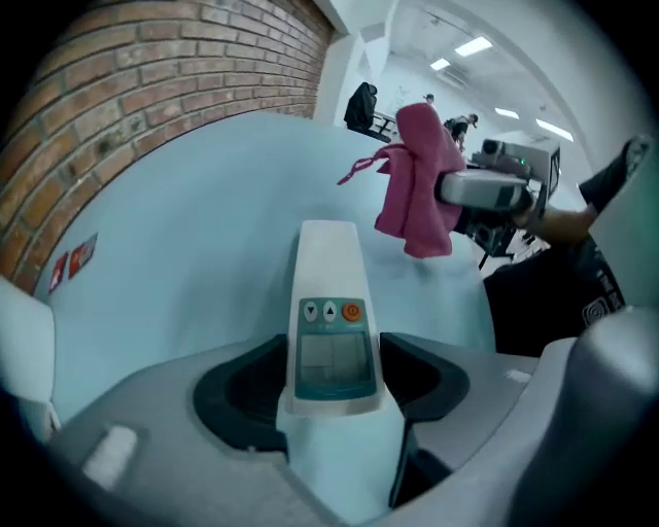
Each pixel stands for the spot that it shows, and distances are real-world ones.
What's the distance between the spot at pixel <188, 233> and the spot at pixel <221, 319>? Approximately 10.7 centimetres.
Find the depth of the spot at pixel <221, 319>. It's about 10.3 centimetres away.
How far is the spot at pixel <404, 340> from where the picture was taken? Estimated at 7.2 centimetres.
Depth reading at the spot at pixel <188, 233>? I'd estimate 13.2 centimetres.
